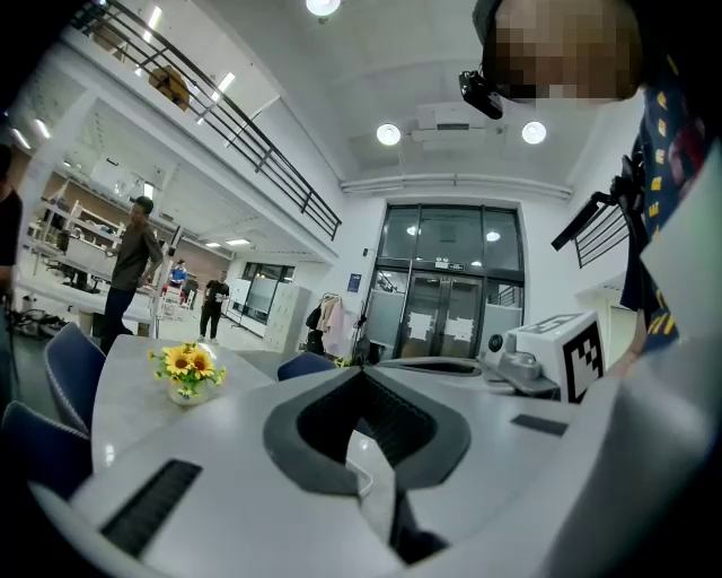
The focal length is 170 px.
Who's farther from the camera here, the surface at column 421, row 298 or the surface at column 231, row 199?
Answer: surface at column 421, row 298
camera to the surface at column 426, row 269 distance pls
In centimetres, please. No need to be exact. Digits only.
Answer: 379
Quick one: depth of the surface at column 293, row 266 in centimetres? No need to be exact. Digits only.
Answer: 513
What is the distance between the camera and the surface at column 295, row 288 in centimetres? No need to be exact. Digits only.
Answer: 413
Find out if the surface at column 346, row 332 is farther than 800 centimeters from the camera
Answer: No.
